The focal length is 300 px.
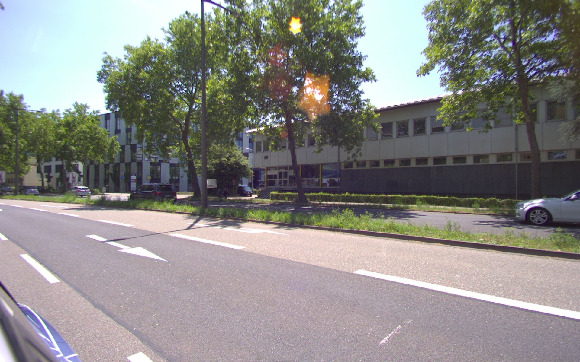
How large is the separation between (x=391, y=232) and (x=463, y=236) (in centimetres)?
175

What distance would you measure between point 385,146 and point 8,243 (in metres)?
26.9

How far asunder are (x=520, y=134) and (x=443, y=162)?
7.12m

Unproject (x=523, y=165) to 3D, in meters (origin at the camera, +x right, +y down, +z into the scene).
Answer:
(17.35, -1.05, 21.94)

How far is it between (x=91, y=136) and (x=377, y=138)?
150 ft

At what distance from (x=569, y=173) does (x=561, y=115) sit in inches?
153

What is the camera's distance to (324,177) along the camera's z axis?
112 feet

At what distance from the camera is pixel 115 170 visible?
225 ft

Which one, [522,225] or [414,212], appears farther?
[414,212]

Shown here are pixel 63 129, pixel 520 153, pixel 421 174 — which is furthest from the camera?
pixel 63 129

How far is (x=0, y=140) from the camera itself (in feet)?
143

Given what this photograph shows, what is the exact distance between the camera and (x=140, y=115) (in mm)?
29423

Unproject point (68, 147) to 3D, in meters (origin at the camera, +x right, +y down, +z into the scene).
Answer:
(-38.37, -5.54, 53.36)

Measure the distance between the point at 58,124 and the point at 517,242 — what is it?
70.4 meters

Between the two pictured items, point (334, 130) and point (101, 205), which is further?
point (101, 205)

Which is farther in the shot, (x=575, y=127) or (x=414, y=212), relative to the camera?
(x=575, y=127)

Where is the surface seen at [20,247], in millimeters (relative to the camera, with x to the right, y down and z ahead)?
(-6556, 1627, 7448)

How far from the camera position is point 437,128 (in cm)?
2704

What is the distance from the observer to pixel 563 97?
18073mm

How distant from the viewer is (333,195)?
108ft

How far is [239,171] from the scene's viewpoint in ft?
150

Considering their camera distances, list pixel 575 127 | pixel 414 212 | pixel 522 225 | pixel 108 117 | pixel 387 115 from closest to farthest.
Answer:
pixel 522 225 < pixel 414 212 < pixel 575 127 < pixel 387 115 < pixel 108 117

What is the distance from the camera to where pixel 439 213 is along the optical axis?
49.4ft
